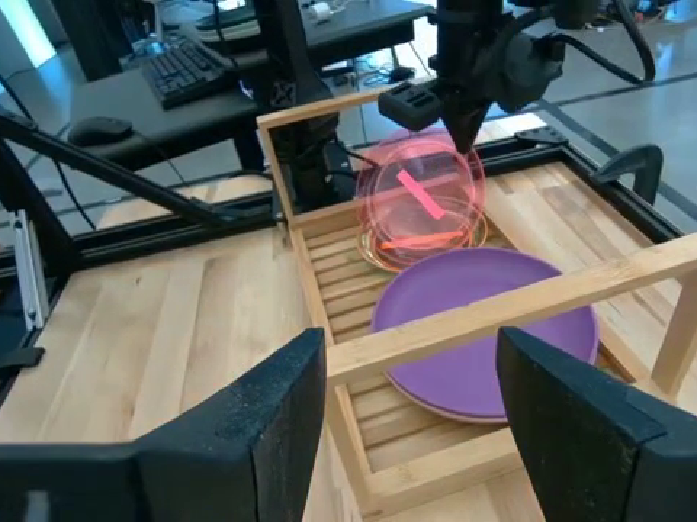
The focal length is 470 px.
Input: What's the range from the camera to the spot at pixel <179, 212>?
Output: The camera sees the spot at pixel <179, 212> at a depth of 655 mm.
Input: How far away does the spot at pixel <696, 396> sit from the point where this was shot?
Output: In camera coordinates, the spot at pixel <696, 396> has a depth of 364 mm.
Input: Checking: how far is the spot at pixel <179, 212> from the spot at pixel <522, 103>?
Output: The straight-line distance between the spot at pixel <179, 212> and the spot at pixel <522, 103> is 460 mm.
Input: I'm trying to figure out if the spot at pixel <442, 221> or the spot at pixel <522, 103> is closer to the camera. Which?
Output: Out of the spot at pixel <442, 221> and the spot at pixel <522, 103>, closest to the camera is the spot at pixel <522, 103>.
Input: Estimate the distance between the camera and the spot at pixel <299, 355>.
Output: The scene depth at the spot at pixel <299, 355> is 89 mm.
